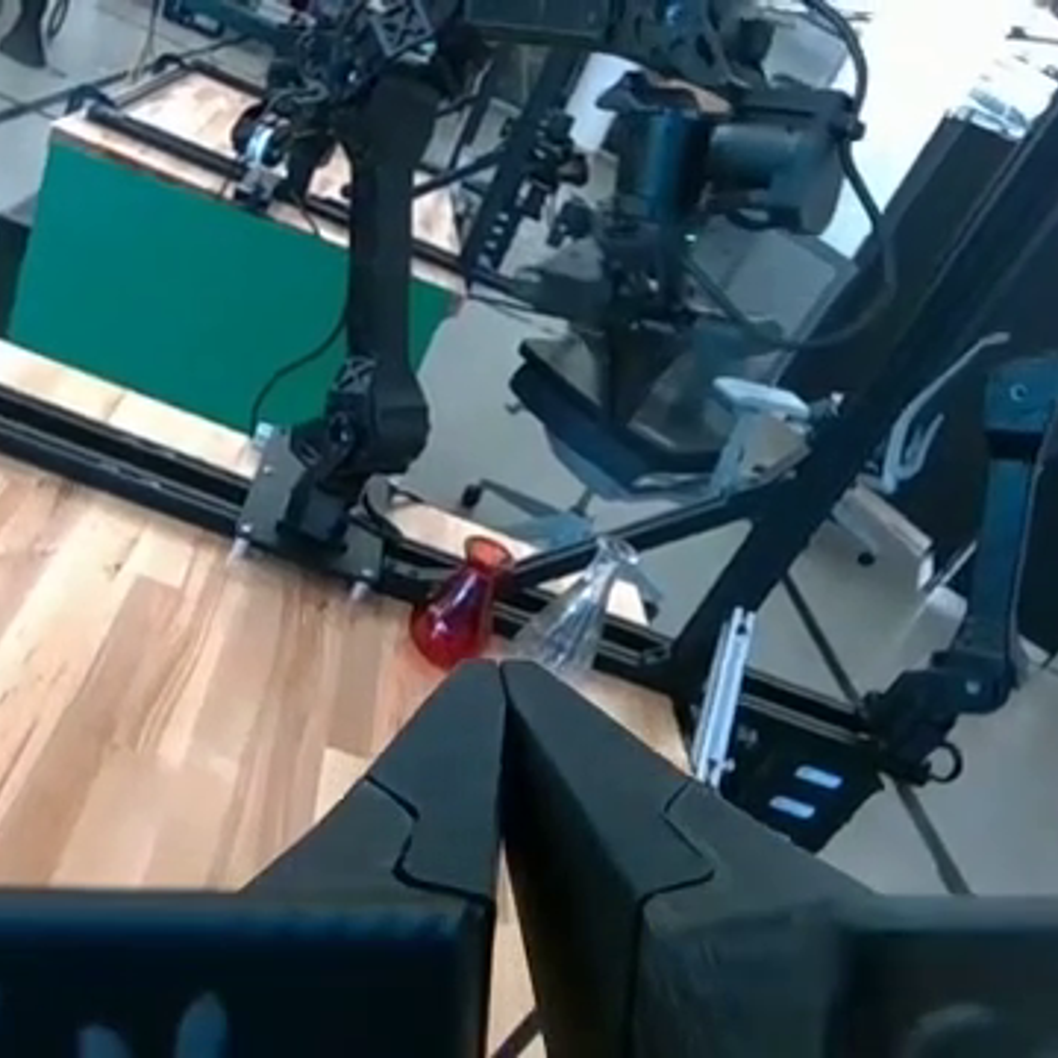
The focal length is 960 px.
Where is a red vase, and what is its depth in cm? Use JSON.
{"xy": [451, 627], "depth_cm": 76.7}
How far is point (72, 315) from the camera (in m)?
1.752
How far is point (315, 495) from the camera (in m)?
0.802
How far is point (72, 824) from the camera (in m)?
0.522
